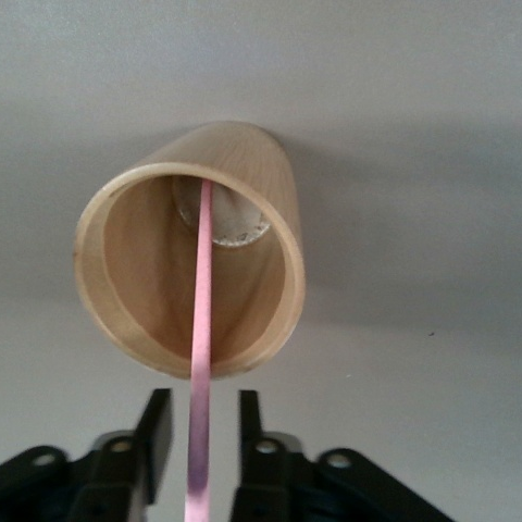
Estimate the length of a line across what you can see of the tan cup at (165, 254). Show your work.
Physical span ~ 7.5 cm
Edge pixels: (75, 264), (299, 241)
Span in the image = sqrt((299 - 75)**2 + (264 - 241)**2) = 225 px
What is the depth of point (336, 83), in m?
0.23
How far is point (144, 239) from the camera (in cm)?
19.2
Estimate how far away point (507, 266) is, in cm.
26.0
